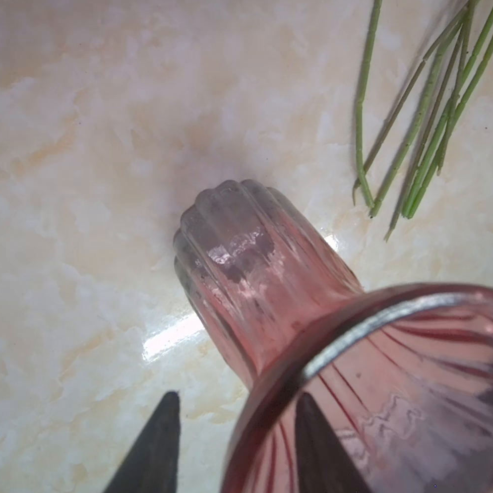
sideways offset the green stem @ x=365, y=187 vs gripper 119 mm to the right
What's the along-axis gap between the gripper tips and the green stem @ x=365, y=187? 215 mm
